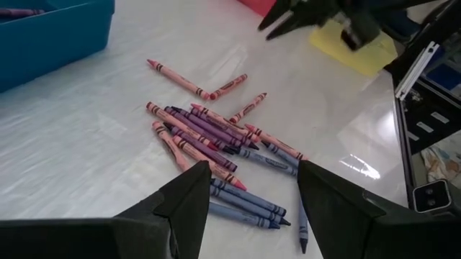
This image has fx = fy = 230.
**Question:** If the pink crayon at x=167, y=72 were removed, would the number of items to the left of the gripper, from the camera's view, go down?
**Answer:** yes

**Question:** Trimming the picture strip by strip from its top, does the pink-red crayon at x=234, y=119 survive longer than the blue crayon at x=218, y=183?
**Answer:** no

**Question:** Would a small rightward step of the gripper, as seen by the wrist camera, shrink its side-to-side gap to the pink crayon at x=167, y=72?
**Answer:** no

